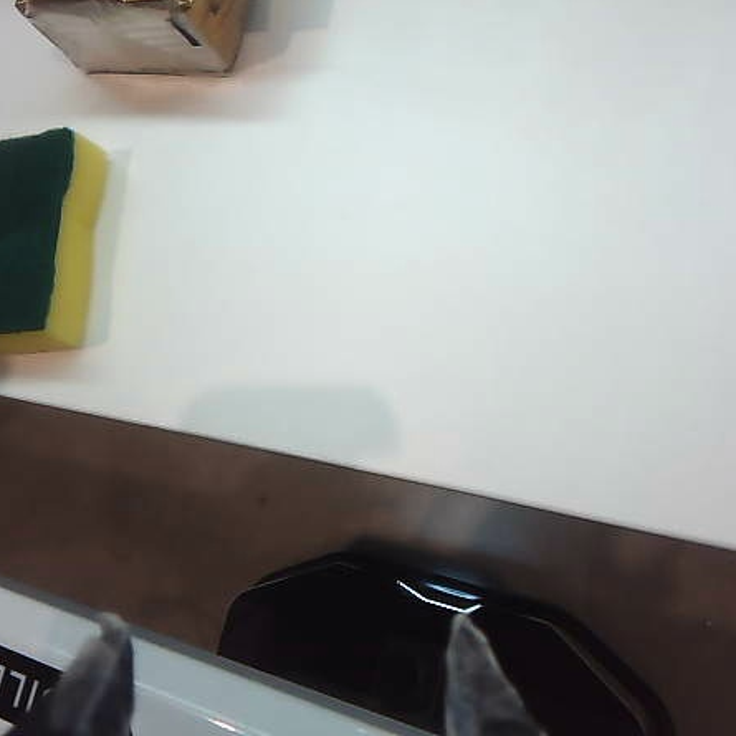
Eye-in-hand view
### The sponge at pixel x=17, y=277 to the left of the fingertips?
A) Yes B) No
A)

### Could you work out how the sponge at pixel x=17, y=277 must move to reach the gold tissue pack at pixel x=113, y=25, in terms of the camera's left/right, up/down and forward/back?
A) right: 4.4 cm, then down: 11.8 cm, then forward: 0.2 cm B) left: 4.4 cm, then down: 11.8 cm, then forward: 0.2 cm C) right: 4.4 cm, then up: 11.8 cm, then forward: 0.2 cm D) left: 4.4 cm, then up: 11.8 cm, then forward: 0.2 cm
C)

